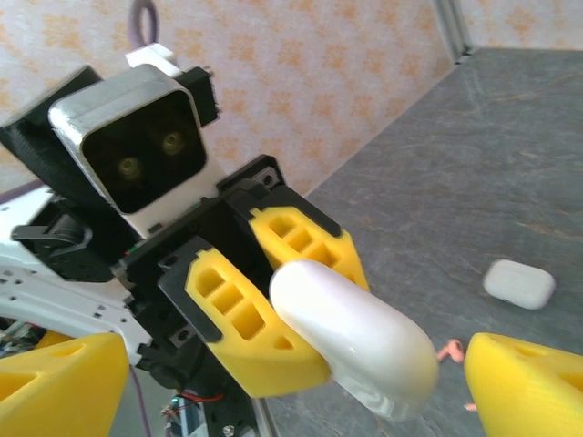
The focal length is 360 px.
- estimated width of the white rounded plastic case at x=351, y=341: 0.03 metres.
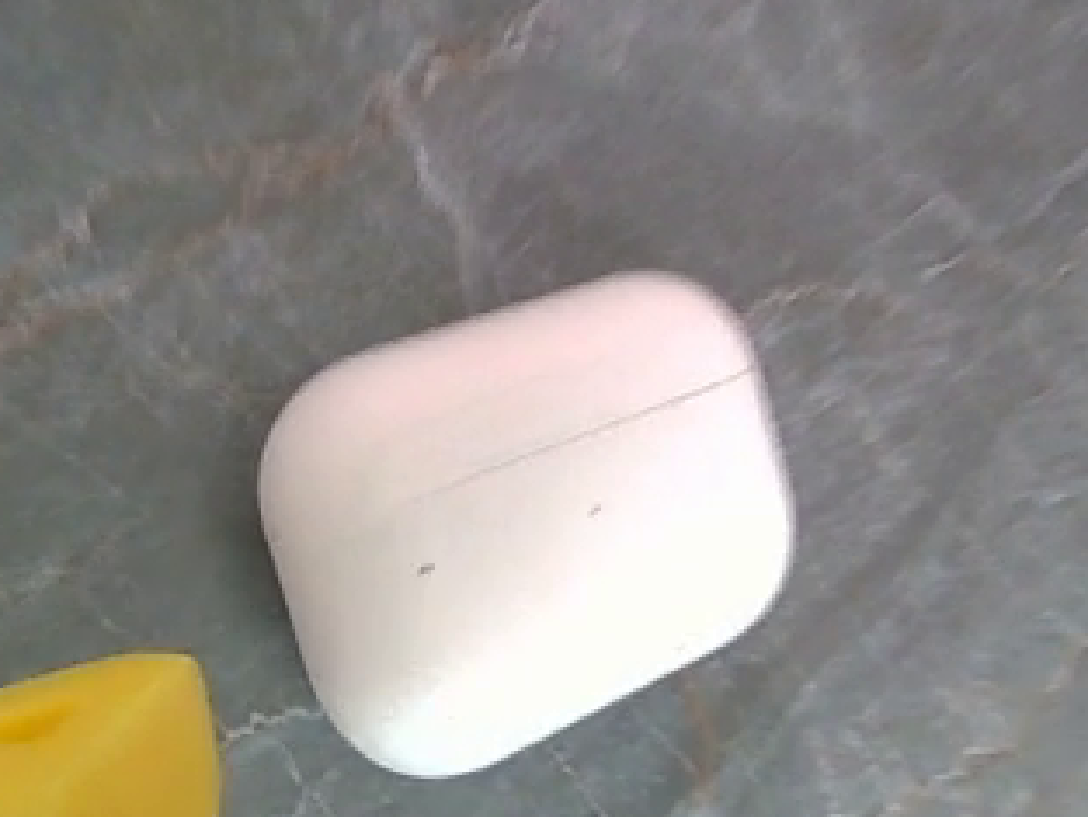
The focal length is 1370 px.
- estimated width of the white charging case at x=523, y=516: 0.06 metres.
